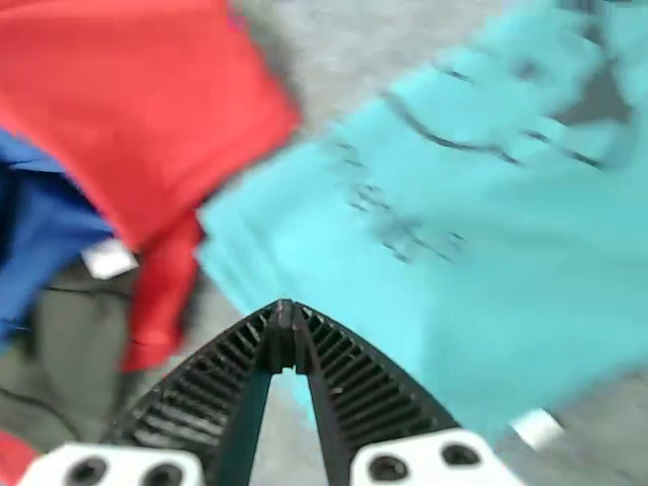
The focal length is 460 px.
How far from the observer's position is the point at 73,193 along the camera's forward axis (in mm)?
223

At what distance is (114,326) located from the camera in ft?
0.718

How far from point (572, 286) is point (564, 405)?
0.153ft

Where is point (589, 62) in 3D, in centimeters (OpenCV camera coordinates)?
(11.3, -7.7, 19.4)

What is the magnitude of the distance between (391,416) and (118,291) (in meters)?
0.176

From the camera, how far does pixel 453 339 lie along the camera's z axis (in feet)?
0.640

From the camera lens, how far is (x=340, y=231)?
0.717ft

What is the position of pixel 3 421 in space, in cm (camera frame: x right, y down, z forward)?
(-16.3, 9.0, 23.2)

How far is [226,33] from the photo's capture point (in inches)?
9.23

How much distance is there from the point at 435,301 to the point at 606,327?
0.213 ft

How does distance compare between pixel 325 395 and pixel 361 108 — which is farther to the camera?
pixel 361 108

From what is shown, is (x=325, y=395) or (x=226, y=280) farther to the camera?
(x=226, y=280)

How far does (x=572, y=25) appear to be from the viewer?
198 mm

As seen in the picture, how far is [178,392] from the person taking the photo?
0.311ft

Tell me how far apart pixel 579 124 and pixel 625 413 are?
116mm

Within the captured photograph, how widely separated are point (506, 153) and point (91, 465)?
0.614 ft

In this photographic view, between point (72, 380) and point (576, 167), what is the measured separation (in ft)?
0.819

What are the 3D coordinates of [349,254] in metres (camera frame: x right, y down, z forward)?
(0.013, 0.004, 0.216)

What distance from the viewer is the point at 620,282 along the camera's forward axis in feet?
0.585

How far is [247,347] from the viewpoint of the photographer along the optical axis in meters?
0.113
